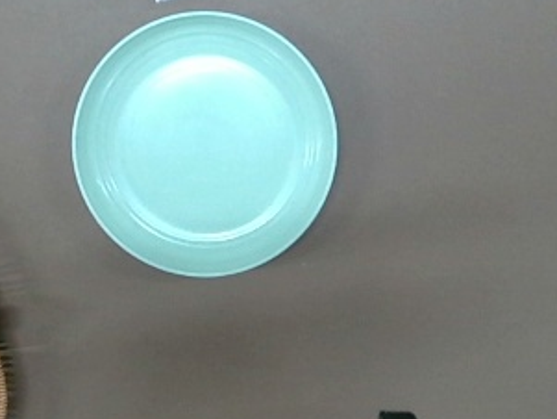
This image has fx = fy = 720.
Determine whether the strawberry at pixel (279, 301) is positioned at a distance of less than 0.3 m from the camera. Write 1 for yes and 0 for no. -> I don't see a strawberry.
Determine the distance from the surface at (345, 410) to the surface at (385, 310). In meters, please. -> 0.088 m
Give me the range from the camera to the round pale mint-green plate at pixel (204, 143). In meters, please. -> 0.542 m
Measure how far the surface at (365, 321) and the surface at (263, 13) are from each other. In meters, please. -> 0.252 m
